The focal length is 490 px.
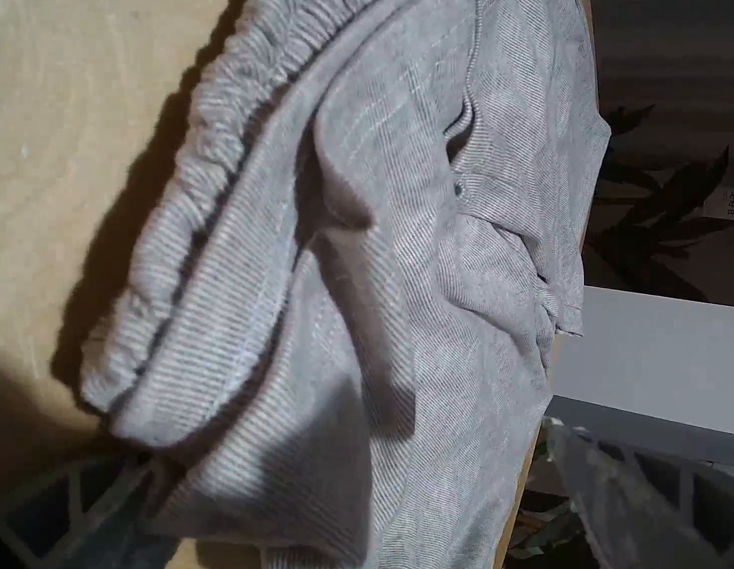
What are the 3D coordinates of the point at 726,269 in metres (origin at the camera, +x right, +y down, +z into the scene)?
(0.875, -0.040, 1.088)

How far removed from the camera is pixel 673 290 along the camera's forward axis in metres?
1.135

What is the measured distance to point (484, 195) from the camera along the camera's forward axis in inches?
8.89

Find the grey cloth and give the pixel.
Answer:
[383, 219]

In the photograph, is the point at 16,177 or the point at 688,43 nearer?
the point at 16,177

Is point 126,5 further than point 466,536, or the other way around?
point 466,536

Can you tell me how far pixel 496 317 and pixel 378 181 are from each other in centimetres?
16.0

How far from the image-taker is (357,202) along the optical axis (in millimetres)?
125

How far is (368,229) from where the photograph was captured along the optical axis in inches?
4.95

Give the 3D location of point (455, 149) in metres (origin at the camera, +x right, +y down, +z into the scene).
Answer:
(0.034, -0.053, 0.187)

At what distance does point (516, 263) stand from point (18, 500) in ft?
0.800

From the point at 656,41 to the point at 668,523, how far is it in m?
1.263

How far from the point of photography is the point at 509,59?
22.5cm

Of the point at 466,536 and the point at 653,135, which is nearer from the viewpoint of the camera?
the point at 466,536

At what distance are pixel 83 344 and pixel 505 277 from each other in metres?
0.214

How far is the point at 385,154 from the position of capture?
13.9cm

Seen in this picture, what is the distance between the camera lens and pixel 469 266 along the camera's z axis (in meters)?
0.230

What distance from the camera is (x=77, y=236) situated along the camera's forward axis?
90 millimetres
